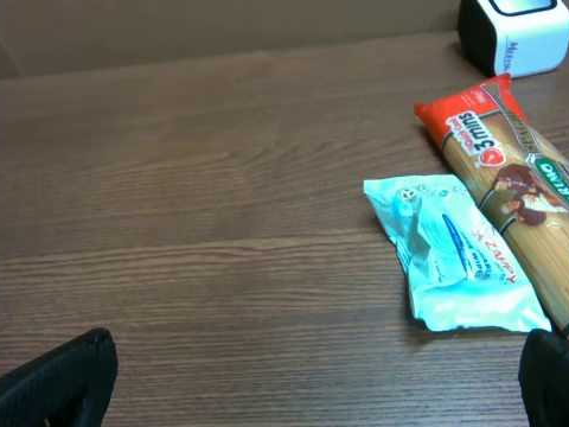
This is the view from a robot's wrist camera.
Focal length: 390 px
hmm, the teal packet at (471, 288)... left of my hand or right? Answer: It's right for the teal packet at (471, 288).
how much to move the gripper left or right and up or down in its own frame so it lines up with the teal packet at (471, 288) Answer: It's 0.098 m to the right and 0.071 m down.
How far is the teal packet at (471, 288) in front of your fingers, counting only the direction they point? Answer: It's 0.120 m.
